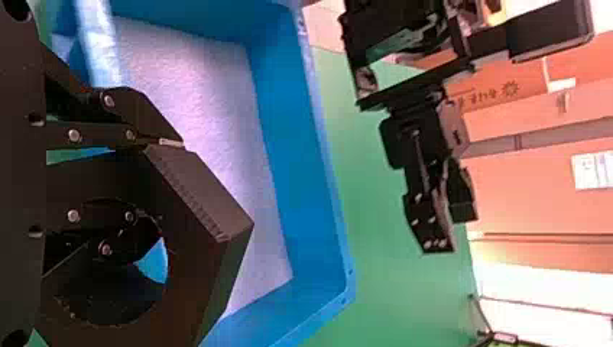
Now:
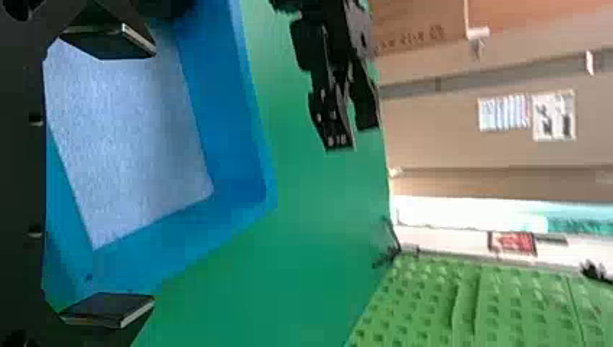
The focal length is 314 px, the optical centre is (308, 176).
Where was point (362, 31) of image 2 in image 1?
[455, 128]
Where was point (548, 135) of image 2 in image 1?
out of view
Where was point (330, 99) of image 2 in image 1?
[426, 202]
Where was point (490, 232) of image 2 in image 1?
[612, 316]
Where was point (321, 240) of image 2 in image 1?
[401, 324]
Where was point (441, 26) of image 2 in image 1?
[516, 83]
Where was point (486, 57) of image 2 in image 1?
[575, 110]
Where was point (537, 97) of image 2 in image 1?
out of view
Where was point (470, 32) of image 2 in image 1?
[552, 84]
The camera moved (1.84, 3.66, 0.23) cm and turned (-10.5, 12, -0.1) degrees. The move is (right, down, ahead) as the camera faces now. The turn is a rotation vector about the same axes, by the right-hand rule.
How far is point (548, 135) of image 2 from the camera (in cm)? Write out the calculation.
Match in image 1: out of view, so can't triangulate
Depth ≈ 205.3 cm
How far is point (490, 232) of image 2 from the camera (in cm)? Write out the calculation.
Match in image 1: (612, 316)
Lens distortion: small
Without the rotation = (612, 316) rotated by (10.5, -12, 0.1) degrees = (493, 237)
Disparity in y = 237 - 232 = 5 px, too small to triangulate
Depth ≈ 141.1 cm
